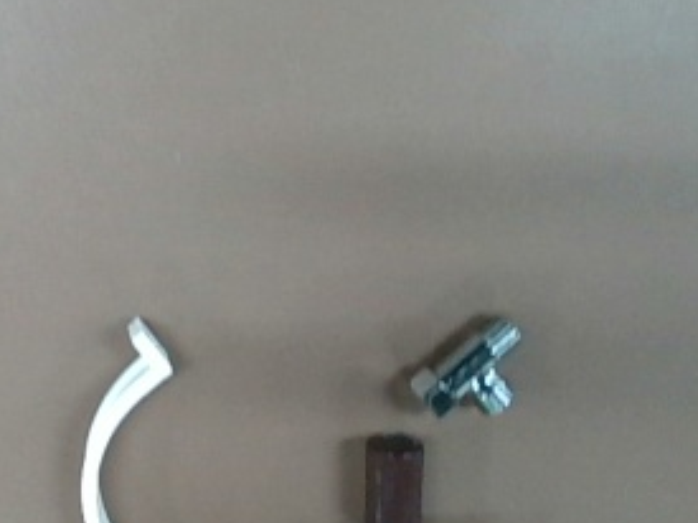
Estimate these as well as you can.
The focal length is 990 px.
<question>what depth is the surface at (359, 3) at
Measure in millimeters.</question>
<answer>The surface at (359, 3) sits about 476 mm away.</answer>
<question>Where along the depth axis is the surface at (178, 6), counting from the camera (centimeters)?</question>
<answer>Estimated at 45.8 cm.</answer>
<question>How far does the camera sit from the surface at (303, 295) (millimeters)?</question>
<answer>Close to 497 mm.</answer>
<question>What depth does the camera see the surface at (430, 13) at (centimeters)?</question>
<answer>It's roughly 48.3 cm from the lens.</answer>
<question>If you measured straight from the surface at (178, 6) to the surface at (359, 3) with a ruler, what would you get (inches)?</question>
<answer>I get 3.4 in.</answer>
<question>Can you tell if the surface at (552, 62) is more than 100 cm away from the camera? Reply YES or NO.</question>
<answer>NO</answer>
